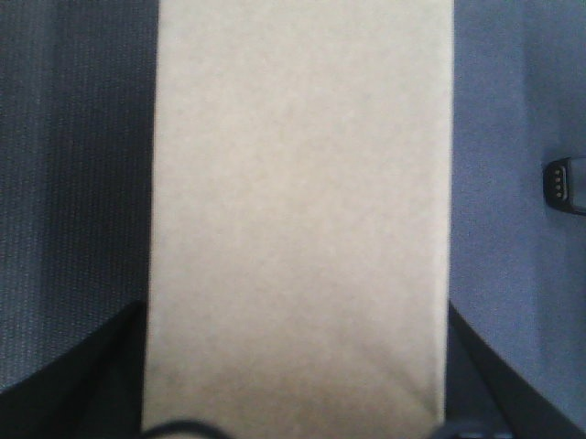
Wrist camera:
depth at the spot at pixel 209,221:
3.1 inches
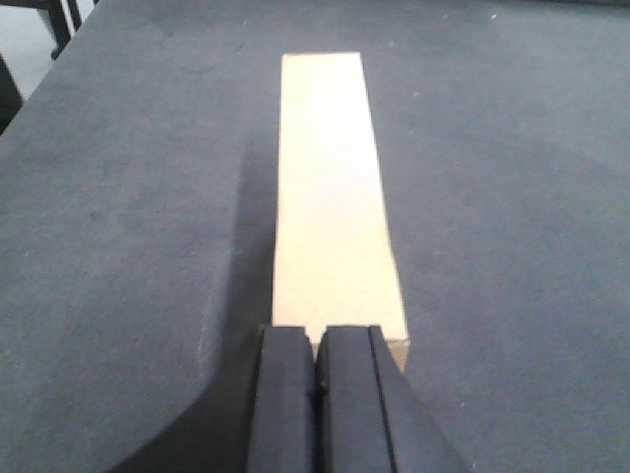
depth at the spot at pixel 628,272:
17.7 inches
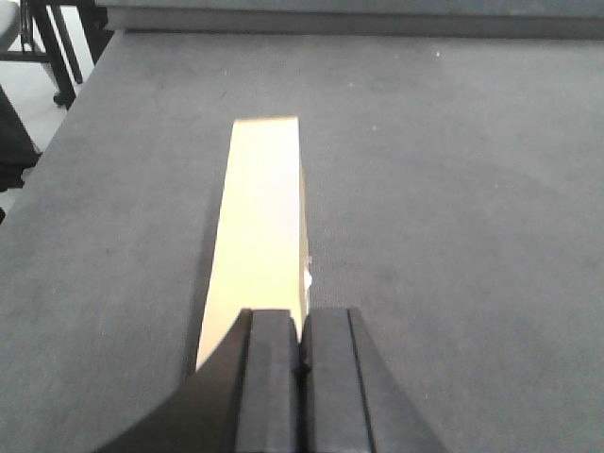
depth at the spot at pixel 292,283:
10.7 inches
